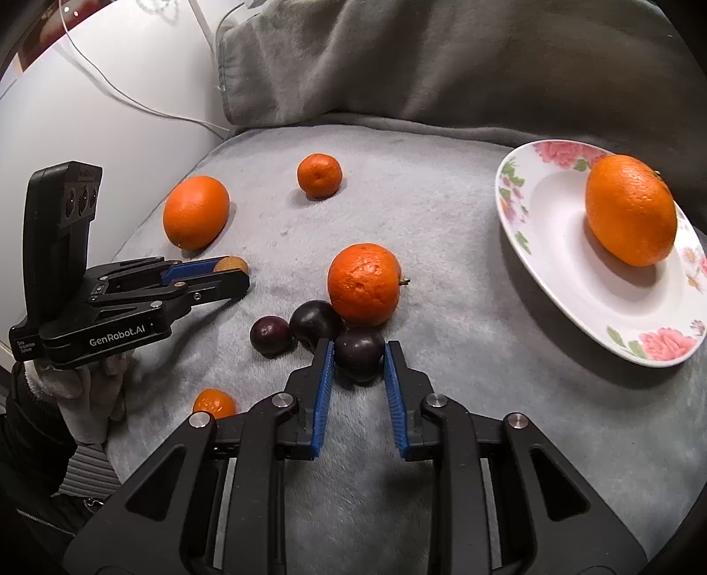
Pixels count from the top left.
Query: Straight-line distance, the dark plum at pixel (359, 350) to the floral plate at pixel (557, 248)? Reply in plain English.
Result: The real-world distance between the dark plum at pixel (359, 350) and the floral plate at pixel (557, 248) is approximately 12.7 cm.
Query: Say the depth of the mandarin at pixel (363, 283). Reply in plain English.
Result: The distance from the camera to the mandarin at pixel (363, 283) is 11.7 cm.
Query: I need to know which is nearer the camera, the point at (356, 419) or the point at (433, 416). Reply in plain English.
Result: Weighing the point at (356, 419) against the point at (433, 416) for camera distance, the nearer is the point at (433, 416).
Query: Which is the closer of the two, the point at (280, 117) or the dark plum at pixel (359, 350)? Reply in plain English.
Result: Comparing the point at (280, 117) with the dark plum at pixel (359, 350), the nearer to the camera is the dark plum at pixel (359, 350).
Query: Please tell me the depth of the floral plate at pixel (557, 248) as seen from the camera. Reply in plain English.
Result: The range from the camera to the floral plate at pixel (557, 248) is 12.7 cm.
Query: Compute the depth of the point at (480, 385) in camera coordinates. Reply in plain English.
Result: In this image, the depth of the point at (480, 385) is roughly 10.6 cm.
